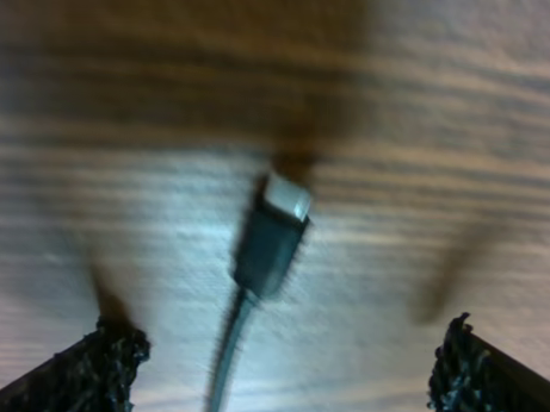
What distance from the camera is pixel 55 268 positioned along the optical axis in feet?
0.284

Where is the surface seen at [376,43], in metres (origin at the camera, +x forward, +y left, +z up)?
(0.065, -0.017, 0.028)

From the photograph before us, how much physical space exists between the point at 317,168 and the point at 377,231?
0.022 meters

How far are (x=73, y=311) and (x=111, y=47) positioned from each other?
64 millimetres

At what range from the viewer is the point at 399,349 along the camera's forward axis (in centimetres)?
11.1

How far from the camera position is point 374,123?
0.073 metres

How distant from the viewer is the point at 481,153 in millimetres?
78

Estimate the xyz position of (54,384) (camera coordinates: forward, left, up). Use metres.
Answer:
(0.065, 0.036, -0.030)

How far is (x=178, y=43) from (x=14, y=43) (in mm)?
25

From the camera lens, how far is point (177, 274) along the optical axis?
0.294ft

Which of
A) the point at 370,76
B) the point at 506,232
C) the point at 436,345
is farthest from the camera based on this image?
the point at 436,345

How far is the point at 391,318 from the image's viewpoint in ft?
0.339

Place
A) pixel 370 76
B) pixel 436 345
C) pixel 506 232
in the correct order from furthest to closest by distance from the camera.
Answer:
pixel 436 345
pixel 506 232
pixel 370 76

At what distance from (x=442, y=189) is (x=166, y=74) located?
0.060 m

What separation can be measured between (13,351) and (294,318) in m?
0.072

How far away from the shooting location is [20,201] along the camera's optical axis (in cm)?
7.7

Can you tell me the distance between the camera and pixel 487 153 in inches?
3.06

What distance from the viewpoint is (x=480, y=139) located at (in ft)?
0.249

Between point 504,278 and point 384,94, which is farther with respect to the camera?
point 504,278

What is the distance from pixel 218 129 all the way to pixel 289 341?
6.3 centimetres

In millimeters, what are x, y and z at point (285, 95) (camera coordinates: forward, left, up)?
(69, -2, 20)

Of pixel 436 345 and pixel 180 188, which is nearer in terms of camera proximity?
pixel 180 188
